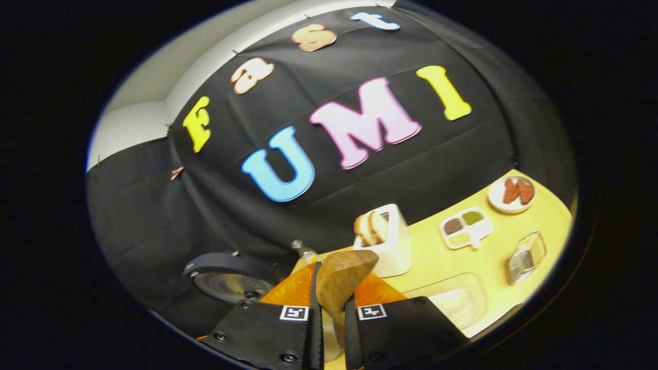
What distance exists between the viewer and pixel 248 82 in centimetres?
55.0

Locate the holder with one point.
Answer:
[386, 244]

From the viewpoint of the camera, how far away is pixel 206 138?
0.624 metres

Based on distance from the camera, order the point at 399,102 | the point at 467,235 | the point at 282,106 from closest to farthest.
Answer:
the point at 467,235, the point at 399,102, the point at 282,106

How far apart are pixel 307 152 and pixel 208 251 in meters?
0.863

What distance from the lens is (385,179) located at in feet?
2.052

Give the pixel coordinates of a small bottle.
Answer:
[304,251]

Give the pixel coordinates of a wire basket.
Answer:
(526, 255)

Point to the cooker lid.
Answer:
[229,279]

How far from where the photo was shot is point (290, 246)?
2.566 ft

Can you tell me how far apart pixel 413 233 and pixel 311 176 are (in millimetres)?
477

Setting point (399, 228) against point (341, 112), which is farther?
point (341, 112)

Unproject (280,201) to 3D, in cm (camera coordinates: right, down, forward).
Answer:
(-22.3, 6.1, 72.0)

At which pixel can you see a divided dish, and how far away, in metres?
(465, 226), 0.379 metres

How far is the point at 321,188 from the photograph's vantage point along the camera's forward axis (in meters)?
0.681

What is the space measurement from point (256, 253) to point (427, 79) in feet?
4.218

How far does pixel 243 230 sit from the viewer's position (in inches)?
29.25

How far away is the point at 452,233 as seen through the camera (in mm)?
402

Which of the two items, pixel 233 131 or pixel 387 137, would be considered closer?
pixel 387 137

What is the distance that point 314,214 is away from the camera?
0.731m

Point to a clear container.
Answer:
(454, 300)

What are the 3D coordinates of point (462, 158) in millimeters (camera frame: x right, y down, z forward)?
(583, -154, 537)

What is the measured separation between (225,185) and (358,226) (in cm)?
66.4
